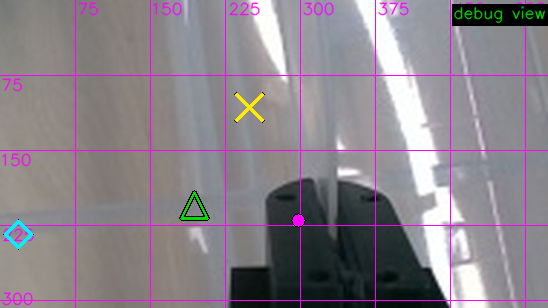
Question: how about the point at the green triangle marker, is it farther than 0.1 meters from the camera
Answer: Yep

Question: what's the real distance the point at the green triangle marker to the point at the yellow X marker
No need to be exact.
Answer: About 0.05 meters

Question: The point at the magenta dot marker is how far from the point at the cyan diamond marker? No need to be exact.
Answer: About 0.20 meters

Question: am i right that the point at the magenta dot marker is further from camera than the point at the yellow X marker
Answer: Nope

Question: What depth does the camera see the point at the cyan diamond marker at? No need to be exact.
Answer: About 0.26 meters

